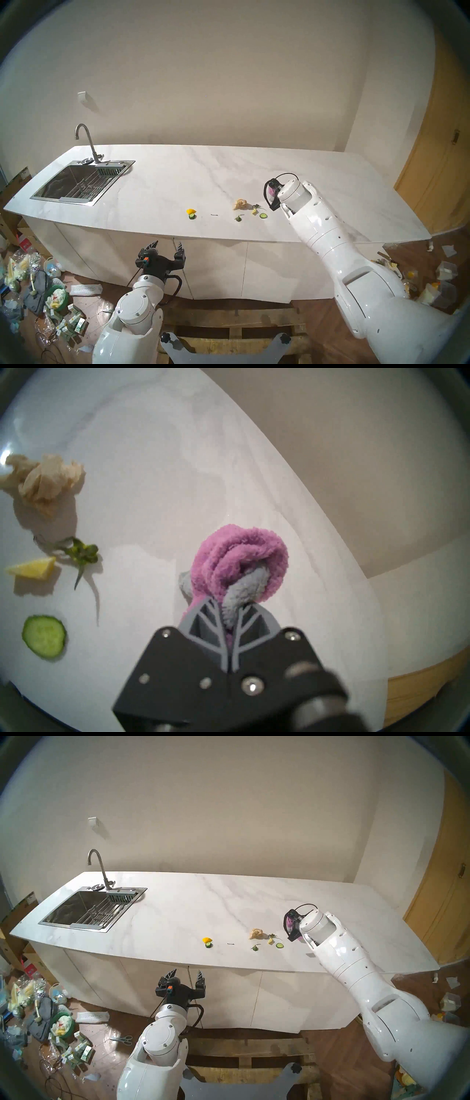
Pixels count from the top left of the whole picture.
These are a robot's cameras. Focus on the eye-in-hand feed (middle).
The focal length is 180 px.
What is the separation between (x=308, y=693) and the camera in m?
0.04

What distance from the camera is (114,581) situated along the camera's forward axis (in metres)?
0.13

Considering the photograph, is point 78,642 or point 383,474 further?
point 383,474

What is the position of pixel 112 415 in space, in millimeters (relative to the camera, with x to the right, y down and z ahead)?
(-154, -172, 191)

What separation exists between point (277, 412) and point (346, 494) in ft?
1.48

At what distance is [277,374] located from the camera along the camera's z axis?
0.56 m

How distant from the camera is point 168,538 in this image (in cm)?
17.9

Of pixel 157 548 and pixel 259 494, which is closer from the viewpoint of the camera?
pixel 157 548

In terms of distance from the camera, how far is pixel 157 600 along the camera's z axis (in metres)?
0.15

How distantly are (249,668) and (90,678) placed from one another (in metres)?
0.12

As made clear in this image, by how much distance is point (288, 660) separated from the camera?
5.7cm

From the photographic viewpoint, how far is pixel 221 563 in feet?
0.32

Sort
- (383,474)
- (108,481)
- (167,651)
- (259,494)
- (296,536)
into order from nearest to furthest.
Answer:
(167,651) < (108,481) < (259,494) < (296,536) < (383,474)

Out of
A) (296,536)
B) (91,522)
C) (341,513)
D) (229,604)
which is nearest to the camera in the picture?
(229,604)

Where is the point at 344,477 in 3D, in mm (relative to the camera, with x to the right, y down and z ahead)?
(475, -297, 696)

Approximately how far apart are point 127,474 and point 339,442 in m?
0.78

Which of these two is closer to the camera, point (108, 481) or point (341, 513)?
point (108, 481)

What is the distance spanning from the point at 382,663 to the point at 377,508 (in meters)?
0.63

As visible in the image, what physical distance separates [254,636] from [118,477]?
0.623ft

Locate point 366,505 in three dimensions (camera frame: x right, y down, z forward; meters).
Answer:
(0.595, -0.186, 0.722)

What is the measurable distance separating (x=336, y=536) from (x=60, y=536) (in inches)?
29.42

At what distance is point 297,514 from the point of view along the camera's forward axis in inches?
17.66

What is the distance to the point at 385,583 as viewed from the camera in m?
0.83
